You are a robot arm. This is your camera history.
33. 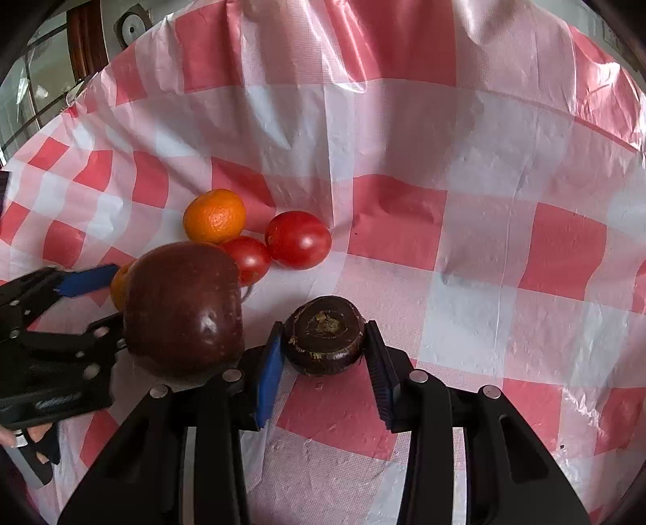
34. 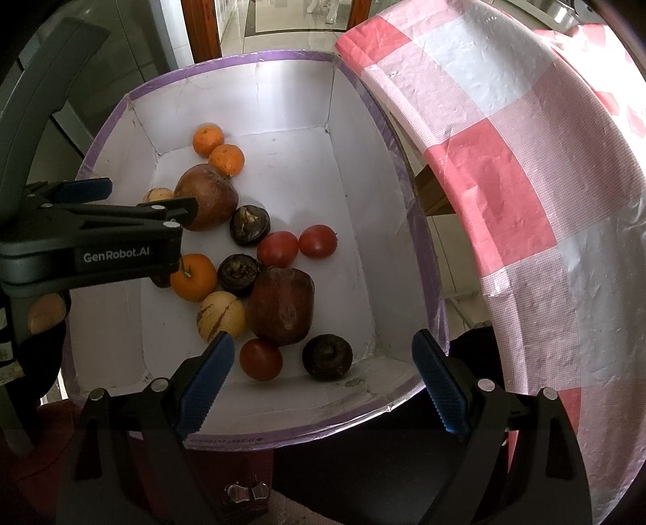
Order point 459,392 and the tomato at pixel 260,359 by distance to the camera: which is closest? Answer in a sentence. Point 459,392 is nearer the lens.
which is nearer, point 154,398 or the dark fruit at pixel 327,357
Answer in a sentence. Point 154,398 sits closer.
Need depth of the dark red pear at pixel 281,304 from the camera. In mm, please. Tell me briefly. 181 mm or so.
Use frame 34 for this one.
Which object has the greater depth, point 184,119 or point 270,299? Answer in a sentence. That would be point 184,119.
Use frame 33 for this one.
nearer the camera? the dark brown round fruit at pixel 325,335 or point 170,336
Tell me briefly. Going with point 170,336.
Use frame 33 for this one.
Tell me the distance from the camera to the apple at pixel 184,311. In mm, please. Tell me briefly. Around 77 mm.
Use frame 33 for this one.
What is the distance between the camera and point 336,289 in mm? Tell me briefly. Maybe 147 mm.
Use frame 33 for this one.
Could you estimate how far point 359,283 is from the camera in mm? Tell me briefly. 148 mm from the camera.
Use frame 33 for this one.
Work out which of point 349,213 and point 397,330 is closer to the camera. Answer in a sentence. Point 397,330 is nearer.
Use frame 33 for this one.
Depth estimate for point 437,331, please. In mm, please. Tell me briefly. Depth: 126 mm.
